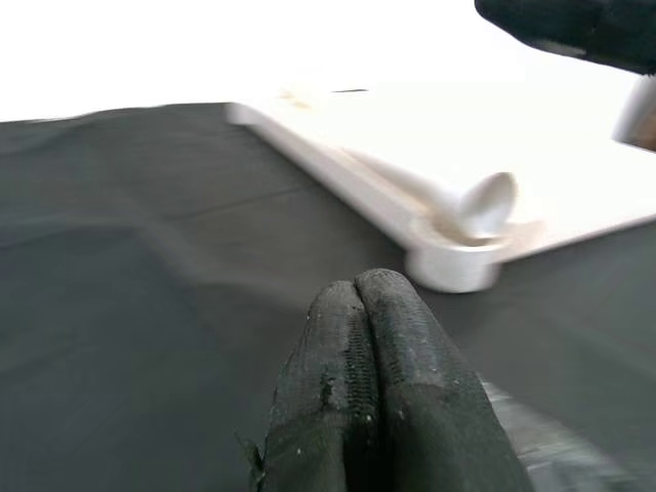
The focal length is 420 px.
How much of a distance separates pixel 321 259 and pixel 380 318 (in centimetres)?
20.6

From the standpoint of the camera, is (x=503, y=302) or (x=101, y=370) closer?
(x=101, y=370)

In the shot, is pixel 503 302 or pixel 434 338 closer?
pixel 434 338

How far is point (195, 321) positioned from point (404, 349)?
18.0 centimetres

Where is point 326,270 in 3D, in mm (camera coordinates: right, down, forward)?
(-3, 16, 269)

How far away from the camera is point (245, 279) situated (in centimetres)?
25.7

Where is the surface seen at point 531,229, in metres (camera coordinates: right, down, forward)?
(0.134, -0.011, 0.278)

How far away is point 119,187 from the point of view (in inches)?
14.12

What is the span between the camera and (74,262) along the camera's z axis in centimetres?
25.9

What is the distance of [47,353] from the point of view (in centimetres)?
19.9

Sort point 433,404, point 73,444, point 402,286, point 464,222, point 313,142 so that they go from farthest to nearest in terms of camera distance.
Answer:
point 313,142, point 464,222, point 73,444, point 402,286, point 433,404

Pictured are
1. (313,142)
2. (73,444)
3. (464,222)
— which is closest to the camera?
(73,444)

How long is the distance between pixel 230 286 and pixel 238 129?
0.986 ft

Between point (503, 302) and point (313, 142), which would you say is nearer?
point (503, 302)

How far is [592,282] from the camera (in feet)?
0.90

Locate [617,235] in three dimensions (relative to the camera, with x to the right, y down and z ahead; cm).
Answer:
(22.8, -0.8, 33.0)

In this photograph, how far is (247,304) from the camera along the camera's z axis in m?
0.24

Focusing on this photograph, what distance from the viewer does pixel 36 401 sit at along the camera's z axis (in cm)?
17.7

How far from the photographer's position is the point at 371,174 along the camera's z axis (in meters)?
0.32

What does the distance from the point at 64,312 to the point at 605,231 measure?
0.38 meters

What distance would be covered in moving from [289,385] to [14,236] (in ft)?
0.97

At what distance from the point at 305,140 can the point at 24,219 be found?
232 millimetres

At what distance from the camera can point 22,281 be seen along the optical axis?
0.24 m
